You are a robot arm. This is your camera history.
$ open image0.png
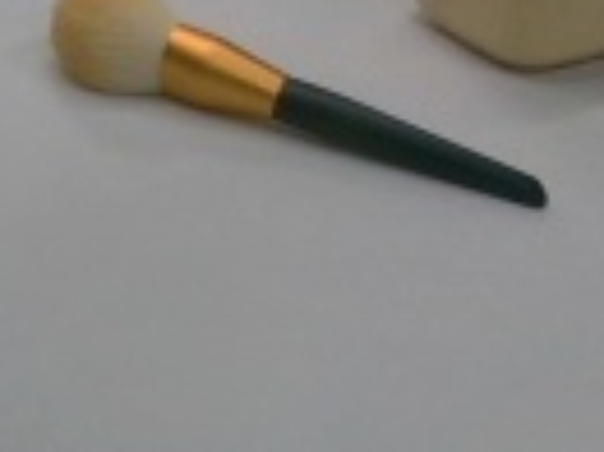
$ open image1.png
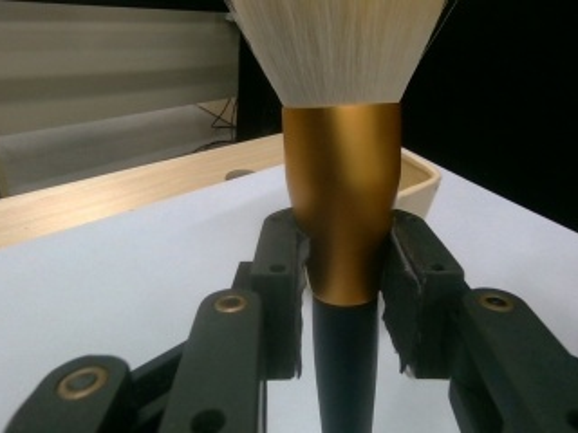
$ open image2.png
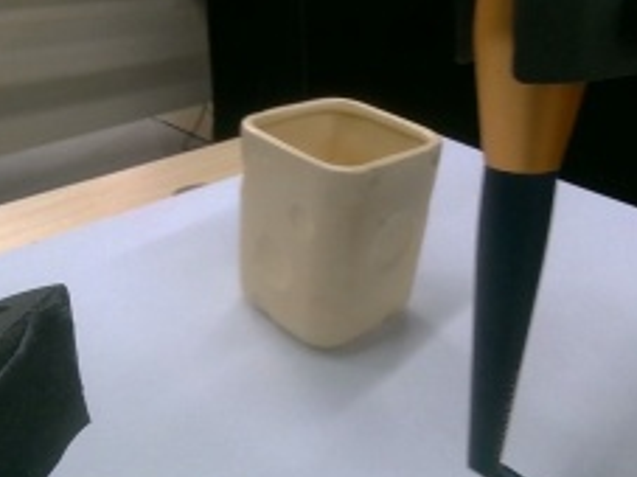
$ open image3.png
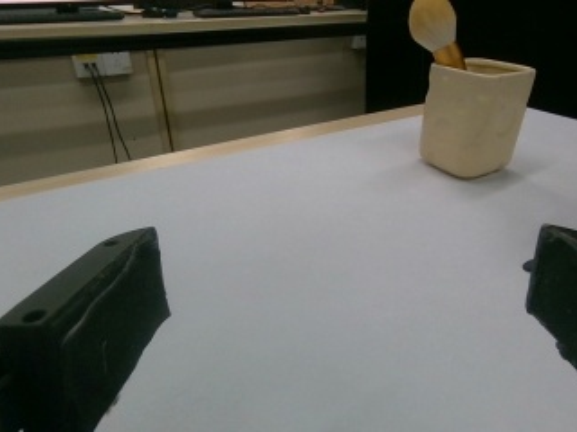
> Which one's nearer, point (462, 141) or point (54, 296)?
Of point (462, 141) and point (54, 296), the one in front from the camera's view is point (54, 296).
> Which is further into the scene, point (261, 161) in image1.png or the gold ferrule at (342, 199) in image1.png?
Out of point (261, 161) in image1.png and the gold ferrule at (342, 199) in image1.png, the one further from the camera is point (261, 161) in image1.png.
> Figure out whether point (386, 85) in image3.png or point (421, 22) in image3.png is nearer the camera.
Comparing point (421, 22) in image3.png with point (386, 85) in image3.png, the nearer to the camera is point (421, 22) in image3.png.
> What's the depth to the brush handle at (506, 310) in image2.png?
The brush handle at (506, 310) in image2.png has a depth from the camera of 0.159 metres.
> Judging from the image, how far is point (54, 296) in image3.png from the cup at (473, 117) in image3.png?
The direct distance between point (54, 296) in image3.png and the cup at (473, 117) in image3.png works out to 0.391 metres.
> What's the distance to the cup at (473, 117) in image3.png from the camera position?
The estimated depth of the cup at (473, 117) in image3.png from the camera is 0.371 metres.
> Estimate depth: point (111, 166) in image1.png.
Seen from the camera, point (111, 166) in image1.png lies at a depth of 1.690 metres.
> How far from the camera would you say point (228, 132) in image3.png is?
Along the camera's viewing axis, point (228, 132) in image3.png is 1.676 metres out.
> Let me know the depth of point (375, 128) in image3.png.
From where the picture was taken, point (375, 128) in image3.png is about 0.561 metres away.
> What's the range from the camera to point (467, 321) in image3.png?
The camera is separated from point (467, 321) in image3.png by 0.238 metres.
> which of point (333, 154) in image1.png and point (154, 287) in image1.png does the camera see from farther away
Between point (333, 154) in image1.png and point (154, 287) in image1.png, the more distant from the lens is point (154, 287) in image1.png.
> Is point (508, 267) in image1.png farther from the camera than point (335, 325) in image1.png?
Yep
